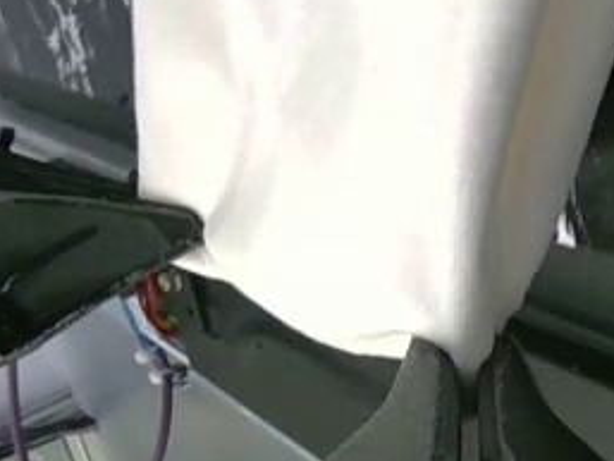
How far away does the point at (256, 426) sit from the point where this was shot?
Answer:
0.531 meters
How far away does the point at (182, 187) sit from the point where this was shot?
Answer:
0.332 meters
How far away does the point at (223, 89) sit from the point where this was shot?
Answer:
0.304 meters
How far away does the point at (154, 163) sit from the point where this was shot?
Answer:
0.340 meters
